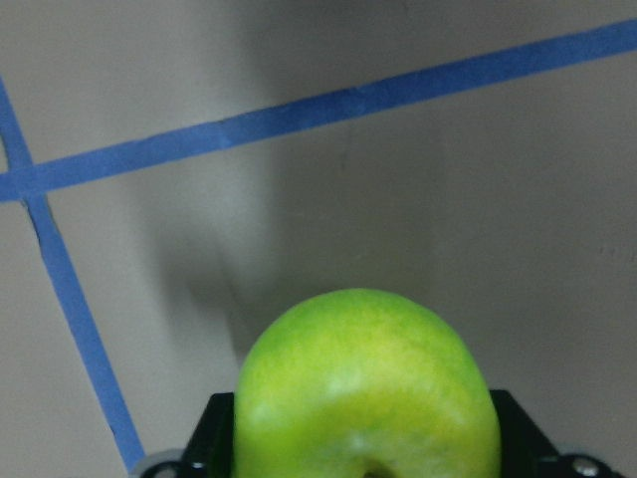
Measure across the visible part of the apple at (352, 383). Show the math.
True span ≈ 7.2 cm
Edge pixels: (238, 383), (485, 383)
Span in the image = 485 - 238 = 247 px
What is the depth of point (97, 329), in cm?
17.5
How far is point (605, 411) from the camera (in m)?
0.189
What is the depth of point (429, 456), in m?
0.120
